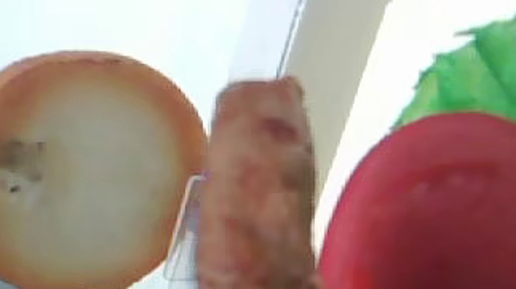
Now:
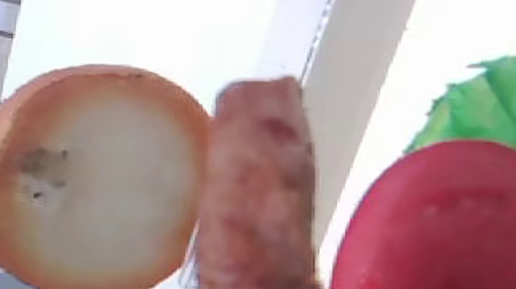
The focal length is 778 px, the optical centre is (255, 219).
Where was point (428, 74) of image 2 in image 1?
[414, 45]
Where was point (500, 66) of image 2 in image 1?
[490, 32]
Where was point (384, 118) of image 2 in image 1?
[368, 97]
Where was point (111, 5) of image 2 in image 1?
out of view
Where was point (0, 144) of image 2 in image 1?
out of view
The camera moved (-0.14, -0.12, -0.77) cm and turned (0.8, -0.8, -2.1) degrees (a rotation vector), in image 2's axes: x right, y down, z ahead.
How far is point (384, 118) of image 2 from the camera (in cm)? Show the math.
In image 1: (368, 97)
Lens distortion: small
Corrected for the turn = (368, 97) rotated by (-0.8, 0.8, 2.1) degrees = (383, 112)
Parallax in y = 112 - 118 = -6 px, too small to triangulate
Depth ≈ 24.3 cm
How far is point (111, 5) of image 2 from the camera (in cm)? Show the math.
In image 1: out of view, so can't triangulate
Depth ≈ 47.4 cm
